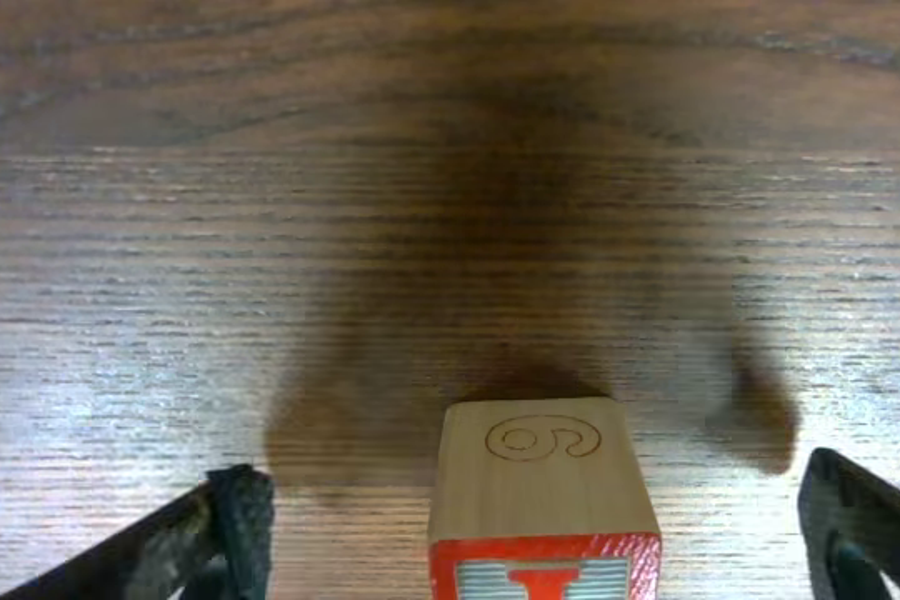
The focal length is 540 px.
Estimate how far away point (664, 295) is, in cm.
8.7
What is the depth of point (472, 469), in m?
0.079
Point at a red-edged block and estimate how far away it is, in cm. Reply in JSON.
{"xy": [542, 560], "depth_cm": 6.9}
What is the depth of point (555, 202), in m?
0.081
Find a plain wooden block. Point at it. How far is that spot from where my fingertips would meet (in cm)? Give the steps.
Where the fingertips would meet: at (513, 492), depth ≈ 9.5 cm
Plain wooden block: at (542, 517), depth ≈ 7.0 cm
Ahead = object depth − fingertip depth = 7.0 − 9.5 = -2.5 cm
Right of the fingertips ≈ 0.4 cm
Down from the fingertips ≈ -0.6 cm
Total distance = √(ahead² + right² + down²) = √((-2.5)² + 0.4² + (-0.6)²) = 2.6 cm
